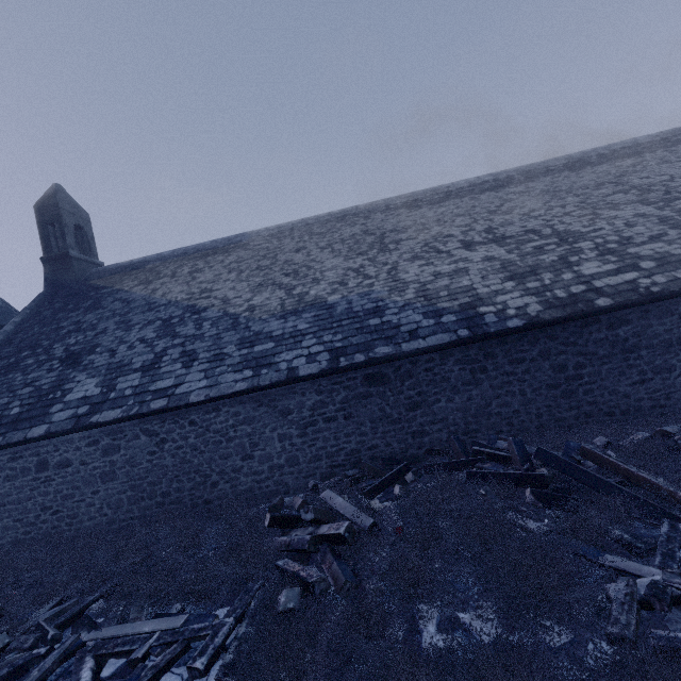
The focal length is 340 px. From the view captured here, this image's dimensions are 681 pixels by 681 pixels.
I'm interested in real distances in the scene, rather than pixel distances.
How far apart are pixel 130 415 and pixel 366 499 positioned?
579cm

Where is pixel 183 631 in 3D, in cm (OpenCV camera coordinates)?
(-200, 371, 434)

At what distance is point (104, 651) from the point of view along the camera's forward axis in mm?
4293

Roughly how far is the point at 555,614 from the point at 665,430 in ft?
15.0

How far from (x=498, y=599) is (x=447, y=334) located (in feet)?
17.3

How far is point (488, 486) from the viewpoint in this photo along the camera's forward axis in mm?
5809

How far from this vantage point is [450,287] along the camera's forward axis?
916 centimetres

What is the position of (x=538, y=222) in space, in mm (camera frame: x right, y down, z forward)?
(6356, -3766, 10906)

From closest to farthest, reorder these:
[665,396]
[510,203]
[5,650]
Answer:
[5,650] → [665,396] → [510,203]

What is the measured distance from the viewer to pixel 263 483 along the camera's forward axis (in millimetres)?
8047

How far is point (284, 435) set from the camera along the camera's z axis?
26.4 feet

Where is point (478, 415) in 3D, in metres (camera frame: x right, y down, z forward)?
(3.18, 1.73, 7.86)

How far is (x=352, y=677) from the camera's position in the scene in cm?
308

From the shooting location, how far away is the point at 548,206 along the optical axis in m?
11.6

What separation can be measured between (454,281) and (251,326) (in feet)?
19.0

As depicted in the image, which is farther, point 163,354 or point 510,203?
point 510,203

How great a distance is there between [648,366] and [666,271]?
2340 mm

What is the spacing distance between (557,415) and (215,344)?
869 cm

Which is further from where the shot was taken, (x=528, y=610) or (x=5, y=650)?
(x=5, y=650)

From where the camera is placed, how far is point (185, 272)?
42.5 feet

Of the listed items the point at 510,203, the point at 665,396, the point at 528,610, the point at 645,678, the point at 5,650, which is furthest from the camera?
the point at 510,203

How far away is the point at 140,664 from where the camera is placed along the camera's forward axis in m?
3.99

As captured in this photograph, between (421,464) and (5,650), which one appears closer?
(5,650)
